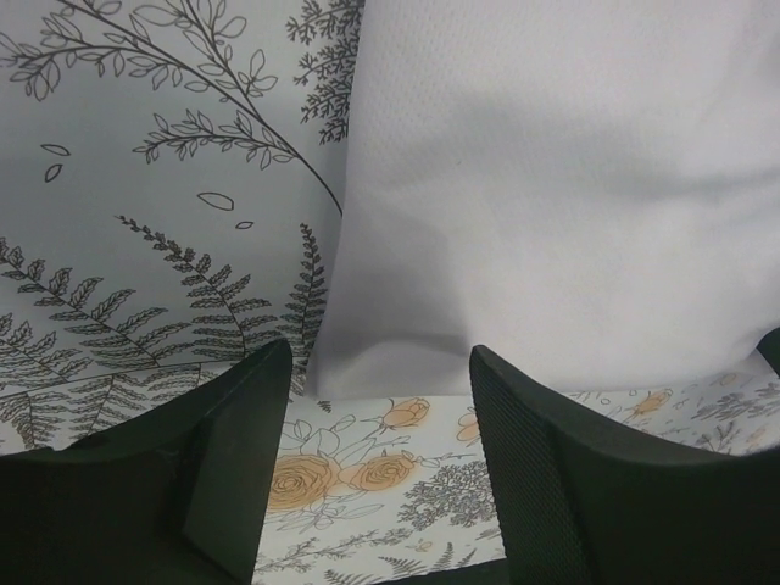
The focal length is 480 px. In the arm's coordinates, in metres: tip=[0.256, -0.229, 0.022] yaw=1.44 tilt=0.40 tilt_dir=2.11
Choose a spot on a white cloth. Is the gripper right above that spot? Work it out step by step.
White cloth: pixel (562, 204)
Spot straight below the gripper: (374, 350)
Error right in the picture ≈ 0.049 m
Error up in the picture ≈ 0.048 m
Picture right, in the arm's axes = (cos(yaw), sin(yaw)) = (cos(1.44), sin(1.44)) = (0.130, 0.991)
Picture up, in the arm's axes = (-sin(yaw), cos(yaw)) = (-0.991, 0.130)
Move = error right * picture right + error up * picture up = 0.049 * (0.130, 0.991) + 0.048 * (-0.991, 0.130) = (-0.041, 0.055) m
New position = tip + move = (0.256, -0.229) + (-0.041, 0.055) = (0.215, -0.174) m
Distance to move = sqrt((-0.041)^2 + 0.055^2) = 0.069 m
Lined up (within 0.02 m)? 0.069 >= 0.02, so no
